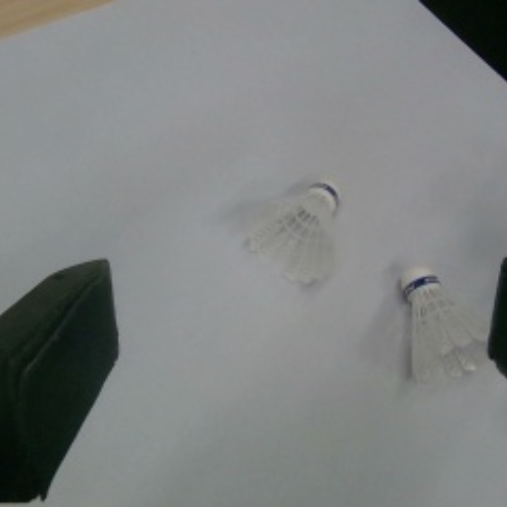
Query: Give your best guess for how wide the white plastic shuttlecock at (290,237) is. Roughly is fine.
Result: approximately 6 cm
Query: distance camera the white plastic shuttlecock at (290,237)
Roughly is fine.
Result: approximately 34 cm
